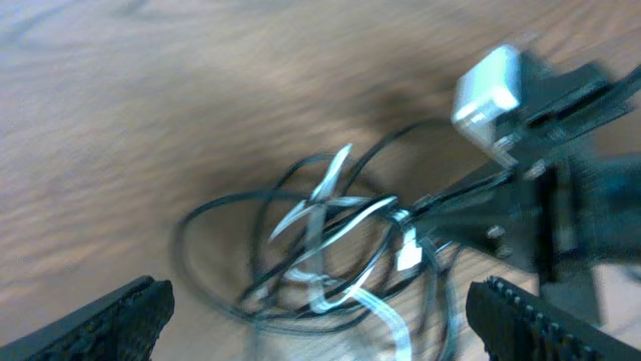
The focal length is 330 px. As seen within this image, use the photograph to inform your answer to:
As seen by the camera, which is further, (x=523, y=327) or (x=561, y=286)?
(x=561, y=286)

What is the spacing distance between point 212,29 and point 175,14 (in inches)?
1.78

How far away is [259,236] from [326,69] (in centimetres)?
18.6

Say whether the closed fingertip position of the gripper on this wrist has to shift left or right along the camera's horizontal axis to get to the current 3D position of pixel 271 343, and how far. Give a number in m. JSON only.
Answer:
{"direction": "left", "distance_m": 0.037}

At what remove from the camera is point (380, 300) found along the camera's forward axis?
26.3 centimetres

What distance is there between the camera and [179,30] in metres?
0.34

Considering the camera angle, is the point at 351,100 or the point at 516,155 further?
the point at 351,100

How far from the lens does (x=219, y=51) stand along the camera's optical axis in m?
0.34

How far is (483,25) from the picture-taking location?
15.38 inches

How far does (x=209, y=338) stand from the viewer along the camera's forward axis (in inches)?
9.47

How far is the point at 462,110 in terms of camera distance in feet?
0.49

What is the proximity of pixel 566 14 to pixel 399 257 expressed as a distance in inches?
15.63

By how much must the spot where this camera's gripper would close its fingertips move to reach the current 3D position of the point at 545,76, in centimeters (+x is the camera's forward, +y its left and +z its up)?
(4.1, -9.5, 7.8)

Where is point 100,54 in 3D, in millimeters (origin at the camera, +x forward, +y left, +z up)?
(322, 223, 126)

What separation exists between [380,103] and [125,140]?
9.61 inches

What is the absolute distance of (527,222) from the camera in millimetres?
165

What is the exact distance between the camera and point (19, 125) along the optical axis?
0.29 meters

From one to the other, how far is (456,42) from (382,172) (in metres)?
0.20

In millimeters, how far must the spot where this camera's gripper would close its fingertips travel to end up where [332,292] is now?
175

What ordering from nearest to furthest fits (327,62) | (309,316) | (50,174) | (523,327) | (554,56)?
(523,327), (309,316), (50,174), (327,62), (554,56)

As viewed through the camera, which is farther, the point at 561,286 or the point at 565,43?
the point at 565,43

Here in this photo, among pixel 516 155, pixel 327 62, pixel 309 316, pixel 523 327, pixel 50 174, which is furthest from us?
pixel 327 62

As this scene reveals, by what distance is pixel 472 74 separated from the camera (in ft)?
0.54

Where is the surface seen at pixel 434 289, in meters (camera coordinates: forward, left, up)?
(0.270, -0.093, -0.090)

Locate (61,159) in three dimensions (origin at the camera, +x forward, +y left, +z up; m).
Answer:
(0.279, 0.227, 0.018)

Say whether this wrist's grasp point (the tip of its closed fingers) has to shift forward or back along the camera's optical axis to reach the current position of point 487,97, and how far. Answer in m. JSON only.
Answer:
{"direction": "forward", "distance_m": 0.041}

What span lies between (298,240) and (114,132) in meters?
0.19
